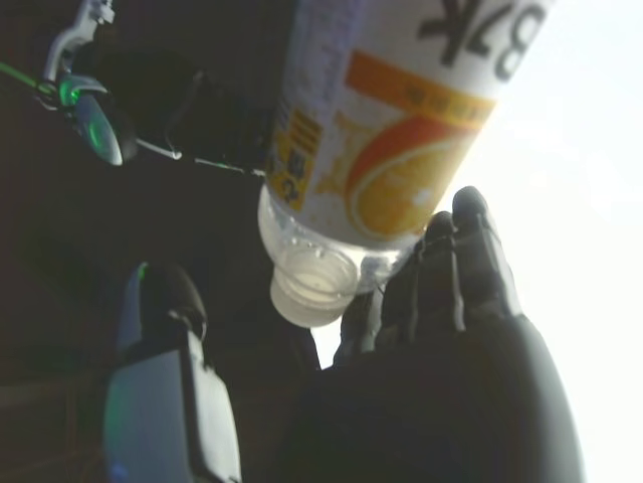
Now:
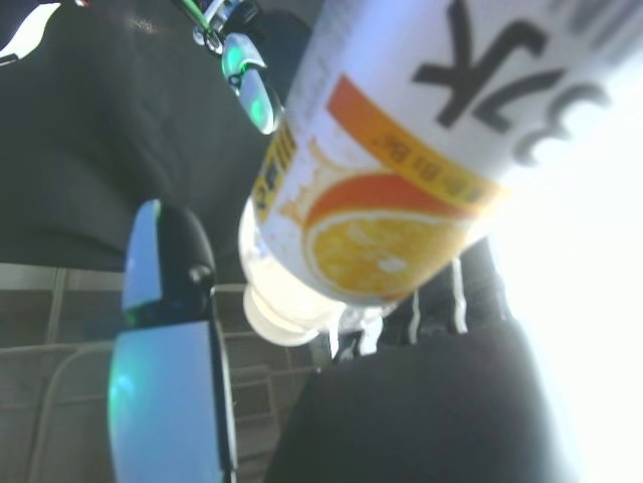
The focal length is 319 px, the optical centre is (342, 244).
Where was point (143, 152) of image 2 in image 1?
[75, 242]
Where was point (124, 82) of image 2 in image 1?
[25, 174]
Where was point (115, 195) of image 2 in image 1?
[63, 294]
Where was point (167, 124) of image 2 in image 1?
[89, 206]
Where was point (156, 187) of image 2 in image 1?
[103, 275]
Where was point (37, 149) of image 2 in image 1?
out of view
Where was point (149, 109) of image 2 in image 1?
[63, 196]
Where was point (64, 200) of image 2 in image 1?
[12, 312]
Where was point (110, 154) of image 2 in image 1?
[41, 253]
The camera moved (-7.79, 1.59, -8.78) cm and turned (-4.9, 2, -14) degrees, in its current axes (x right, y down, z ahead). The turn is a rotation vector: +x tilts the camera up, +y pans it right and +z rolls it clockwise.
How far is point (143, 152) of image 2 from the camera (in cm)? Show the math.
Match in image 1: (75, 242)
Lens distortion: too large to triangulate
Depth ≈ 59.6 cm
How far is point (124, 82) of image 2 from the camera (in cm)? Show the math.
Match in image 1: (25, 174)
Lens distortion: too large to triangulate
Depth ≈ 49.0 cm
